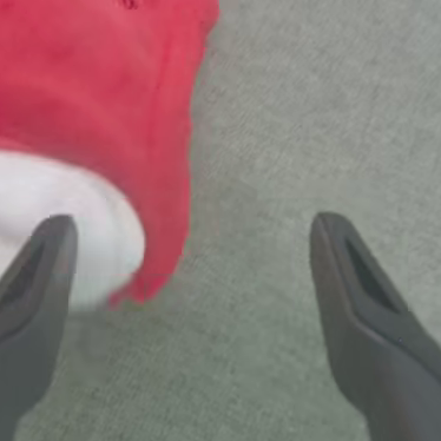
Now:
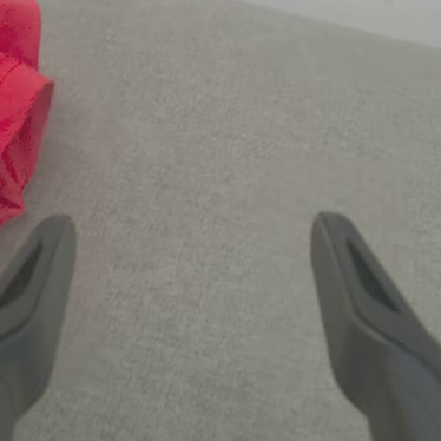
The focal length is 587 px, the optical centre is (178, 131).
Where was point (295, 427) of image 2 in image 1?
[241, 313]
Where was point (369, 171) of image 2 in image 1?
[418, 32]
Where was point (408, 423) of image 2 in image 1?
on the gripper
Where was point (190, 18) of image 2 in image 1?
out of view
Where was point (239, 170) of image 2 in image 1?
out of view
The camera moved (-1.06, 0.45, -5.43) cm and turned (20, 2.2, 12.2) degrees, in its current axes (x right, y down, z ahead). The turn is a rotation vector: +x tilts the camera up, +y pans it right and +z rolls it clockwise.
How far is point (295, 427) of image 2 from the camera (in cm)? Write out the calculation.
Same point in image 1: (241, 313)
Lens distortion: small
Without the rotation = (241, 313) rotated by (-20, -2.2, -12.2) degrees = (297, 553)
Shift in y = 553 - 427 = 126 px
Pixels from centre = 553 - 131 = 422 px
Depth = (focal length × move down - pixels from centre × move ahead) / shift = (587 × 0.45 - 422 × (-5.43)) / 126 = (264.15 - (-2291.46)) / 126 = 2555.61 / 126 = 20.3 cm
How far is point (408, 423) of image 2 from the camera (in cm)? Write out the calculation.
Same point in image 1: it moves with the camera, so can't triangulate
Estimated depth ≈ 6.8 cm
